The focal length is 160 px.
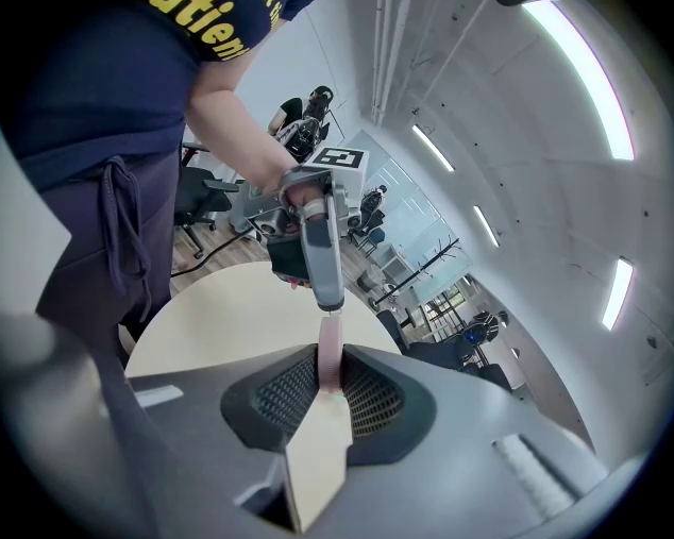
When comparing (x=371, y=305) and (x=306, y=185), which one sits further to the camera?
(x=371, y=305)

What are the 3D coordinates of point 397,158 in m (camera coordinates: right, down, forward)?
(1.595, -2.913, 3.589)

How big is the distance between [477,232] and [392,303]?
136.77 inches

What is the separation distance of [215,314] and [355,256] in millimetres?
3586

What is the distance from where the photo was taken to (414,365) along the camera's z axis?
6.8 cm

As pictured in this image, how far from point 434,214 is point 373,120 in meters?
2.975

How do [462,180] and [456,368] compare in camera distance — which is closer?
[456,368]

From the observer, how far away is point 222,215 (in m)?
1.507

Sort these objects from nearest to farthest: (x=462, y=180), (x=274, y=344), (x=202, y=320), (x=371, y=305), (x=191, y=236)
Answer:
(x=202, y=320), (x=274, y=344), (x=191, y=236), (x=371, y=305), (x=462, y=180)

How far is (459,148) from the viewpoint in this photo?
2.617 m

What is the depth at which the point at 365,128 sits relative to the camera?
3372 millimetres

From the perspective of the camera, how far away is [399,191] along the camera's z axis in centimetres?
393.8

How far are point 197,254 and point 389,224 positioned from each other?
4313mm

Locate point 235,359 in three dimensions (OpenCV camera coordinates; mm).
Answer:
(-205, 185, 269)

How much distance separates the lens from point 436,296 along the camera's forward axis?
4.889m

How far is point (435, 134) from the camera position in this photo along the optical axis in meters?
2.823

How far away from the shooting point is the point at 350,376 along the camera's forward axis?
8.9 cm

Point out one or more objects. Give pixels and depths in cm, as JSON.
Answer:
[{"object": "pink strip", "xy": [329, 354], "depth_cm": 9.2}]
